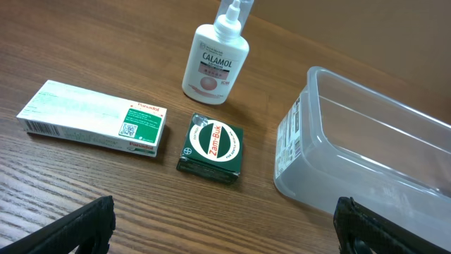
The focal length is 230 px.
Operator: If a hand at the photo's centre retreats from the white-and-green carton near <72, 113>, does it go right or left?
Robot: right
Operator: Viewed in portrait after an anticlockwise quarter-turn, does the white-and-green carton near <72, 113> lie toward the bottom or top?
Robot: bottom
